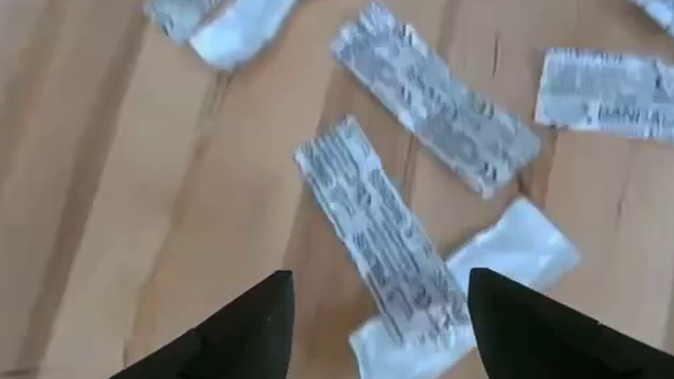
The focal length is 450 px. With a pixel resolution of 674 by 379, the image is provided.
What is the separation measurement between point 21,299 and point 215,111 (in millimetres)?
114

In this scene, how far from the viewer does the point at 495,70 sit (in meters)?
0.169

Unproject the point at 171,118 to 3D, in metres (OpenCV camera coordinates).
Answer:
(-0.069, -0.030, 0.190)

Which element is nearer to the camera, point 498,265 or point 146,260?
point 498,265

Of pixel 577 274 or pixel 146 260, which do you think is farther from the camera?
pixel 146 260

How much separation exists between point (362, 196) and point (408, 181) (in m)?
0.018

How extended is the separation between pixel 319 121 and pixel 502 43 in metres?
0.075

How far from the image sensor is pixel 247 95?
0.610 ft

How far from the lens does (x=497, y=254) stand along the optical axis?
15.3 cm

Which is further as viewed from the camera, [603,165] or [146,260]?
[146,260]

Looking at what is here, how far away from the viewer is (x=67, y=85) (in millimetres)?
204

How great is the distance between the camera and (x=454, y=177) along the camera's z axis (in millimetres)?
163

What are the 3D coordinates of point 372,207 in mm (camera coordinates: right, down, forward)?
(13, 7, 166)

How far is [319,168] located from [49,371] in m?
0.136

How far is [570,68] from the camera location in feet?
0.533

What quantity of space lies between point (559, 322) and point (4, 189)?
225 millimetres

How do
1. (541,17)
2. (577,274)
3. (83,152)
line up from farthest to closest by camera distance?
(83,152)
(541,17)
(577,274)

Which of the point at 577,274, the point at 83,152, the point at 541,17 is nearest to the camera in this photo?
the point at 577,274

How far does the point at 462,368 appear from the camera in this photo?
150 mm

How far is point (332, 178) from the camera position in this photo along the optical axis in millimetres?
171

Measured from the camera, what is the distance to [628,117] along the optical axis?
0.510 ft

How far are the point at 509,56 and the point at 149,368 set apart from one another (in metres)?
0.160

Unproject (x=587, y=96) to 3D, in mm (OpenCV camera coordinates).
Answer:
(90, -33, 160)
